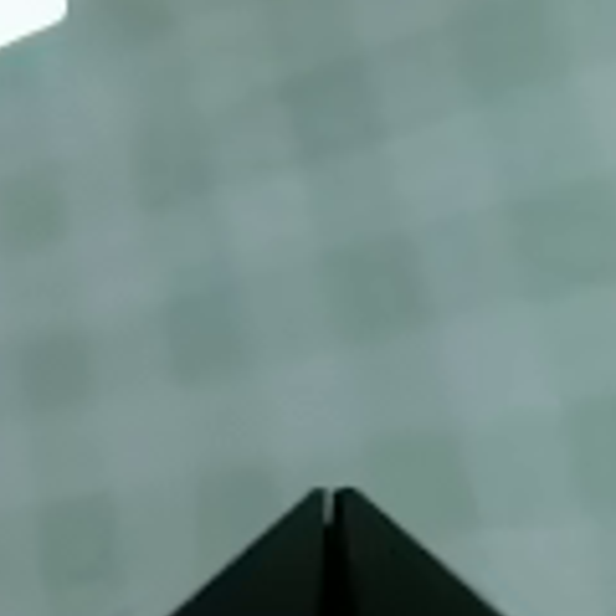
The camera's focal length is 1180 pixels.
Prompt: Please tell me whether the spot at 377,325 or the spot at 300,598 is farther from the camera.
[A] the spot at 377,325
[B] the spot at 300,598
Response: [A] the spot at 377,325

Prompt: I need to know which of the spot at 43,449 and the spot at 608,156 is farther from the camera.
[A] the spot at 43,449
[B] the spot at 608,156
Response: [A] the spot at 43,449

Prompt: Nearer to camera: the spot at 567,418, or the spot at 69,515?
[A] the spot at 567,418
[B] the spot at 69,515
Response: [A] the spot at 567,418

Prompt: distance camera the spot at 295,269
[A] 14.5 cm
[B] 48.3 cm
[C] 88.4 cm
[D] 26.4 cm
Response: [B] 48.3 cm

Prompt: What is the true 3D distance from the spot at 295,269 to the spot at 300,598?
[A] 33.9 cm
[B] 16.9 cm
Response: [A] 33.9 cm

